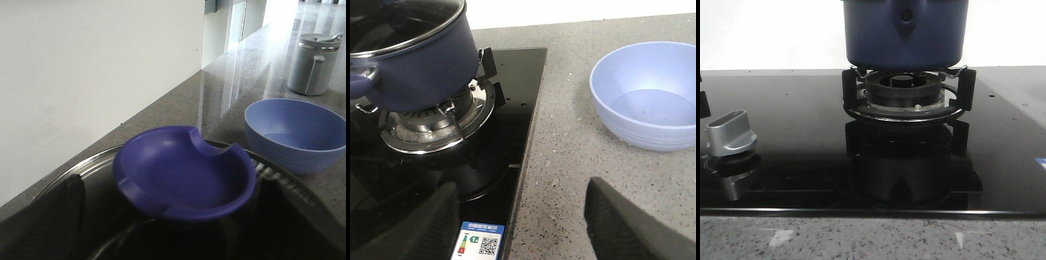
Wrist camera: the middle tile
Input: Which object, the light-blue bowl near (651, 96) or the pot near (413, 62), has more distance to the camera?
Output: The light-blue bowl.
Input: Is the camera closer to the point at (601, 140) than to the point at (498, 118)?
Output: Yes.
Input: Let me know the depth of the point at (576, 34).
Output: About 0.533 meters.
